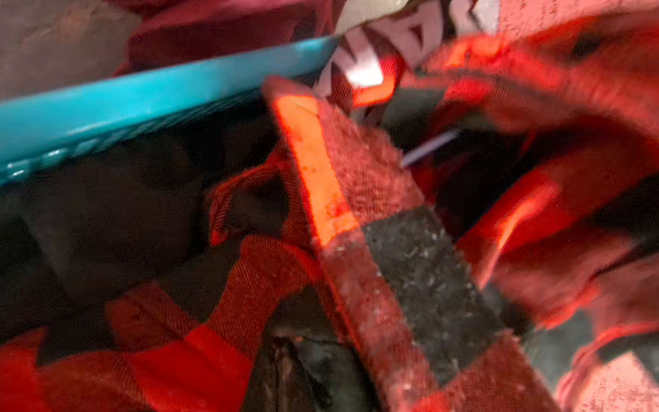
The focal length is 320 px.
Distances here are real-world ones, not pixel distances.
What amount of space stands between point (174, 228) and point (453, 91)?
11.4 cm

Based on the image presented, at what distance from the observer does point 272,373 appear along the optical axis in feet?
0.27

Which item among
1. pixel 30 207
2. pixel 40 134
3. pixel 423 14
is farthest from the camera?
pixel 423 14

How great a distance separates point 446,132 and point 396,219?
50mm

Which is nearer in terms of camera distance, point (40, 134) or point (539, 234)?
point (40, 134)

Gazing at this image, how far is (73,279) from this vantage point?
102 mm

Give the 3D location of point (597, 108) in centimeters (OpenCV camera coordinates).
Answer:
(7.3, -2.6, 10.1)

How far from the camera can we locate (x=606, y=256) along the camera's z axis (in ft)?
0.37

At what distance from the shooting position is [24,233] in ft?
0.34

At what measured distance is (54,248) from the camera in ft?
0.33

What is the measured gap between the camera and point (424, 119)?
13.1 cm

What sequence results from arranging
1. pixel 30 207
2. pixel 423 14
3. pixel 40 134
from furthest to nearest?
pixel 423 14 > pixel 30 207 > pixel 40 134

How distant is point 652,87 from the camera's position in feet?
0.32

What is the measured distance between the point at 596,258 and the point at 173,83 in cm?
14.2

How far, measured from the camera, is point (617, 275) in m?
0.12

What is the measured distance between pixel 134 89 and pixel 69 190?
0.172ft

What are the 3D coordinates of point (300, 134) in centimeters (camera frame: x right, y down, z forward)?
(-0.9, -2.0, 9.3)

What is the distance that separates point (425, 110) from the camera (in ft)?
0.42

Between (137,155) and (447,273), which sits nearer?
(447,273)

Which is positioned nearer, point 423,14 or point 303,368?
point 303,368

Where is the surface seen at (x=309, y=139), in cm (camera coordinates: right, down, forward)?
(-0.7, -1.8, 9.4)

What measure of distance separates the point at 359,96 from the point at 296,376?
9.4 centimetres

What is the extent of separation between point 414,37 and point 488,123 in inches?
1.76
